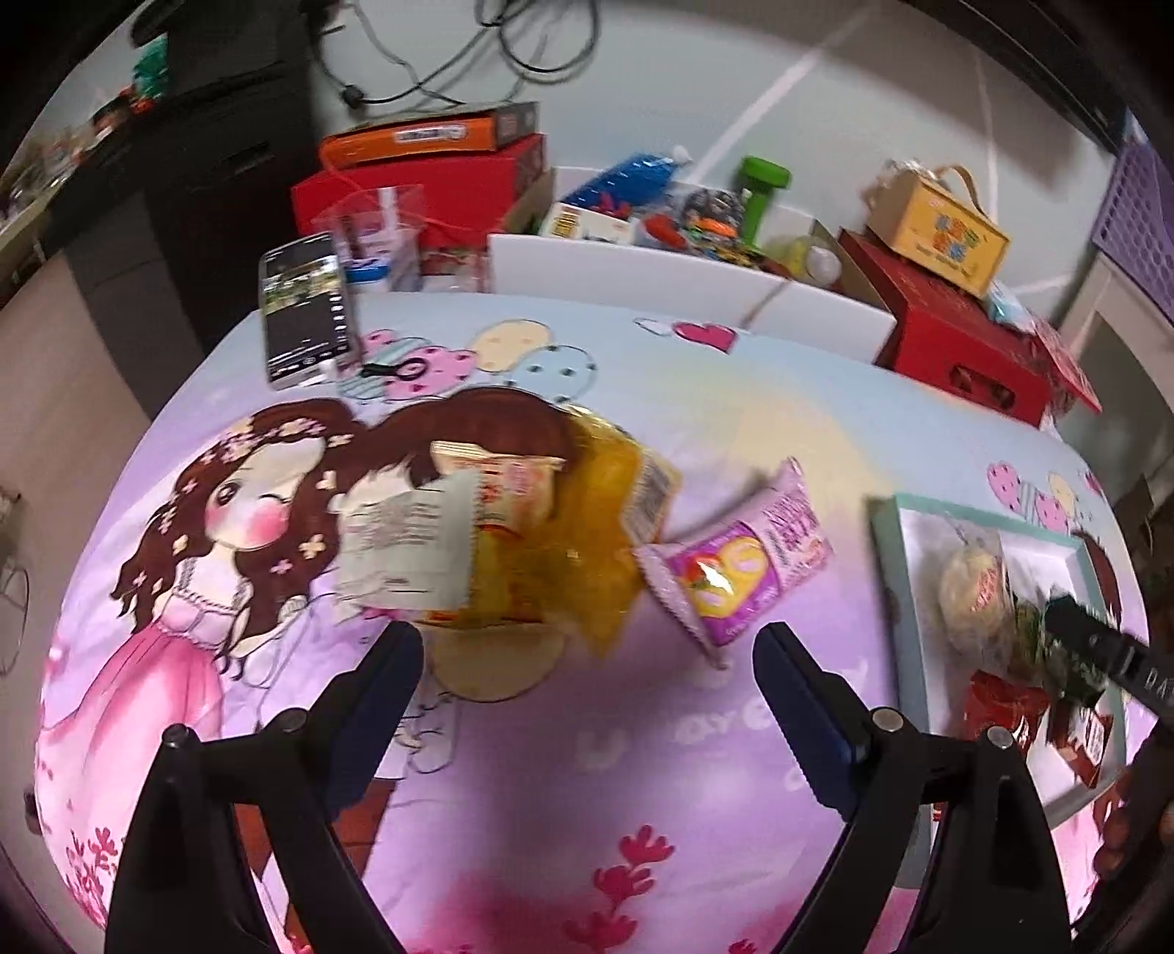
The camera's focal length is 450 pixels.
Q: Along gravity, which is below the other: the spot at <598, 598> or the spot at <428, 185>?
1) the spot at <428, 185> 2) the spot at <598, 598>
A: 2
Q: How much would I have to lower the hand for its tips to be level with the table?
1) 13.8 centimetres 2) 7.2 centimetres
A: 2
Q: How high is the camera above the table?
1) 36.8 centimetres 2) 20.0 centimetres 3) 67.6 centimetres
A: 2
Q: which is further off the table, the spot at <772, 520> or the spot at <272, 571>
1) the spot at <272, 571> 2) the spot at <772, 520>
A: 2
